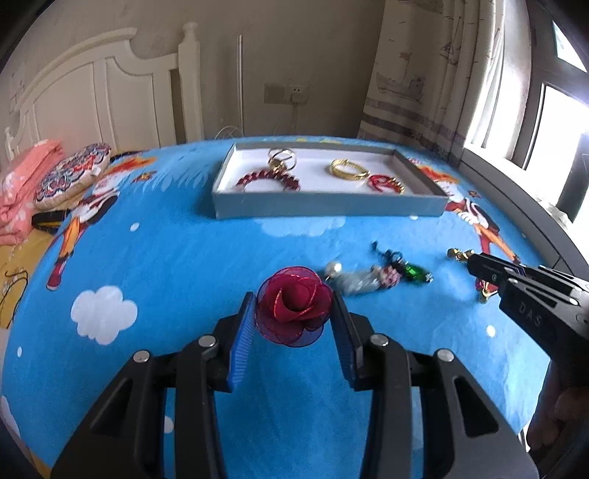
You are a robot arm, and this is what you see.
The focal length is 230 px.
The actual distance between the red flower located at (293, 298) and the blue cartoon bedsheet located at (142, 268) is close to 16.1 cm.
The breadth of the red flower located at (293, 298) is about 3.6 cm.
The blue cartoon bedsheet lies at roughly 18.0 cm from the camera.
